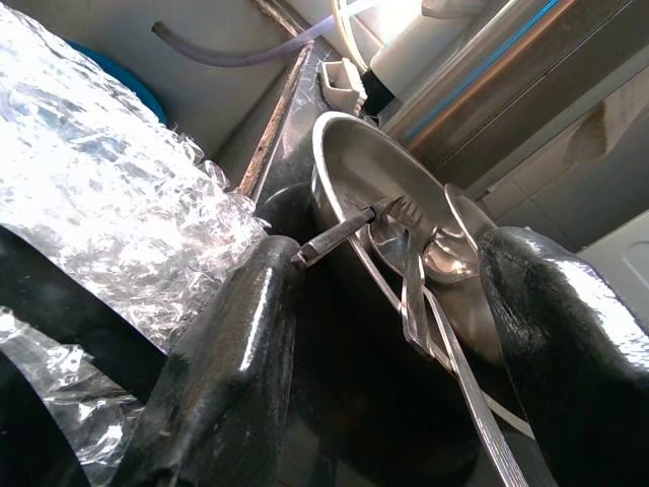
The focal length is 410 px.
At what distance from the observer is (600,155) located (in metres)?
0.415

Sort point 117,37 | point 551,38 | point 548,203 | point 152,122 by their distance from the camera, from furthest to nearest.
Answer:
point 548,203, point 117,37, point 551,38, point 152,122

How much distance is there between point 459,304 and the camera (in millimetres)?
198

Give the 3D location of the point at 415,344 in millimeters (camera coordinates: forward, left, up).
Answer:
(120, -27, -30)

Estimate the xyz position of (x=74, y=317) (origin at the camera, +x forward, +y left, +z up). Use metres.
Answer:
(0.072, 0.045, -0.013)

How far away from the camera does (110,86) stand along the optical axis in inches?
3.95

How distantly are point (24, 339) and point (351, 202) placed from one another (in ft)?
0.574

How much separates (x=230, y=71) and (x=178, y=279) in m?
0.446

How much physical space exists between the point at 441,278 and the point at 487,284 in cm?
11.0

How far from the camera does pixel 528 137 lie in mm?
312

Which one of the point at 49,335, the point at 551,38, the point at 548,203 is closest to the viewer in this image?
the point at 49,335

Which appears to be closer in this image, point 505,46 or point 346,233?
point 346,233

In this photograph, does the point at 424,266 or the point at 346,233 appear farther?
the point at 424,266

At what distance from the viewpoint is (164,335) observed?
80 millimetres

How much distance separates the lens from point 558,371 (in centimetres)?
6.5

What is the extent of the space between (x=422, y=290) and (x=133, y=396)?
0.378 feet

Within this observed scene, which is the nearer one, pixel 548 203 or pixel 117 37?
pixel 117 37

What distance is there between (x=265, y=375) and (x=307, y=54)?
385 millimetres

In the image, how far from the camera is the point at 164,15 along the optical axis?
445mm

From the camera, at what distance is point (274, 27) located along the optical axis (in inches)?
17.60

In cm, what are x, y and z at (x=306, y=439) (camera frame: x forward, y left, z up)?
(11.6, 0.5, -5.6)

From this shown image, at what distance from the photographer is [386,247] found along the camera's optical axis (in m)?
0.204

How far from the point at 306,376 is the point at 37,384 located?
77 millimetres
